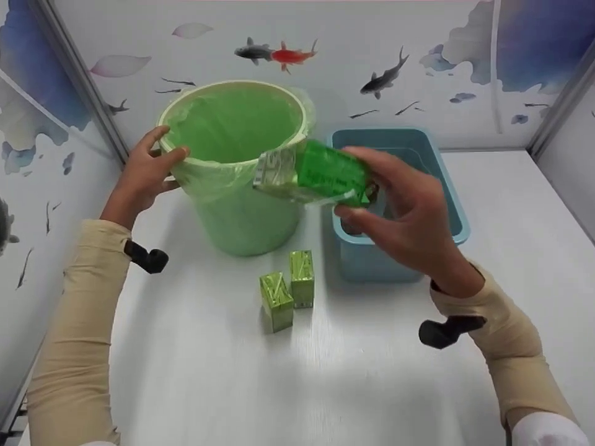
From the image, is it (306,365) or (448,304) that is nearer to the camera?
(448,304)

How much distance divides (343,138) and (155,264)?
1.525ft

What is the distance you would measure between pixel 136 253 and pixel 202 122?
1.238ft

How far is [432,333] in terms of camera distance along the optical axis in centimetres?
35.4

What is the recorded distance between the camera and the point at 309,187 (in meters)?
0.256

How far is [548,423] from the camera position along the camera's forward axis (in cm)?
31.0

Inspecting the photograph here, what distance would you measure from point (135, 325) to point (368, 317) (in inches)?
17.71

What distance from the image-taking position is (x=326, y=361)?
1.929ft

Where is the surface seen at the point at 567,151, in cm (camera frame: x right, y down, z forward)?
(71.5, -18.9, 86.6)

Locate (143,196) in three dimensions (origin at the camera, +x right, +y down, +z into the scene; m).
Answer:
(-0.216, -0.038, 0.465)

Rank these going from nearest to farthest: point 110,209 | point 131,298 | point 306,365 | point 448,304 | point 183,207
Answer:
point 448,304, point 110,209, point 306,365, point 131,298, point 183,207

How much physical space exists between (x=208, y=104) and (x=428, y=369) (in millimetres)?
651

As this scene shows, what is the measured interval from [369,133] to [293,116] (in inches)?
7.24

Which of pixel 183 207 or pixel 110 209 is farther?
pixel 183 207

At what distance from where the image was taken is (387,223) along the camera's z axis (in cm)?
27.9

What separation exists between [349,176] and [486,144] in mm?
896

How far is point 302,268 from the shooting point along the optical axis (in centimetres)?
58.0

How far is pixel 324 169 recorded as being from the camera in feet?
0.851

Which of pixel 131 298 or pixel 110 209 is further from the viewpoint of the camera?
pixel 131 298

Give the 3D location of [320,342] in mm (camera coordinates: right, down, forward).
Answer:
(43, 221, 609)

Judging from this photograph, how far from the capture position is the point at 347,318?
0.639m

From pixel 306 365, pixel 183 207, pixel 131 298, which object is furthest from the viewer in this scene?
pixel 183 207

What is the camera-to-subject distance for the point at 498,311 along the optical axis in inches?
13.56
